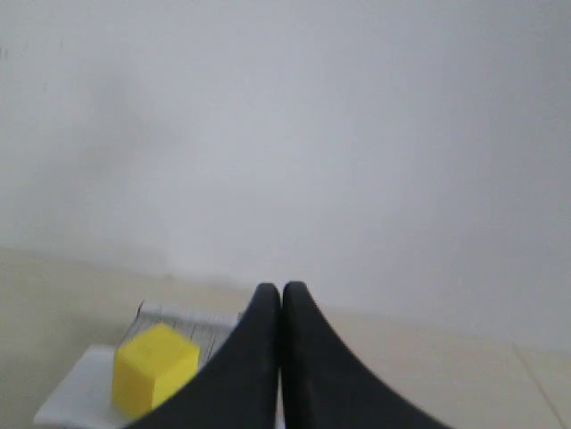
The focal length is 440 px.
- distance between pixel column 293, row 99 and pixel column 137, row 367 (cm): 41.1
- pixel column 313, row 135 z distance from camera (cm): 67.1
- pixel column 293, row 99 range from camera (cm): 65.7
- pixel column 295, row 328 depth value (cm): 9.2
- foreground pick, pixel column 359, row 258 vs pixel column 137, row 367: pixel column 137, row 367
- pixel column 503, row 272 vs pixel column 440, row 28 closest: pixel column 440, row 28
